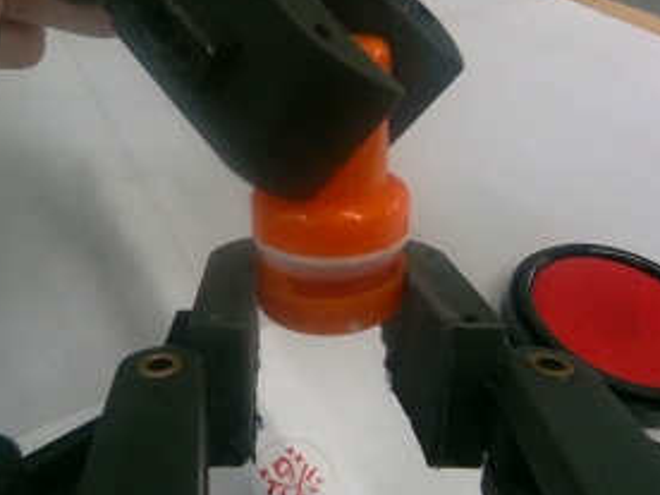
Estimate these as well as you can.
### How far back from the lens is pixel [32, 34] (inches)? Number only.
6.0

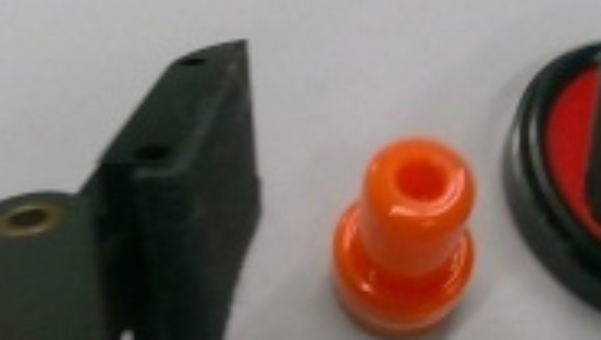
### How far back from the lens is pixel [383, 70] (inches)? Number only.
6.5

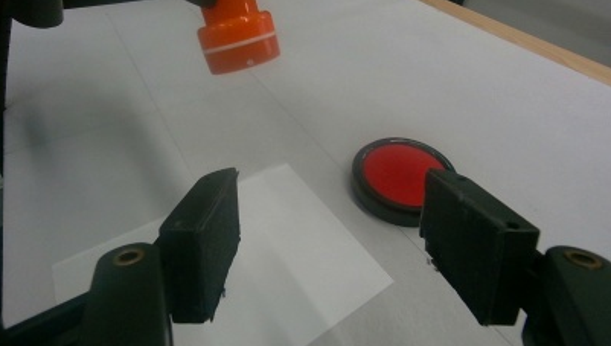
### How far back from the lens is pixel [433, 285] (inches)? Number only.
6.9

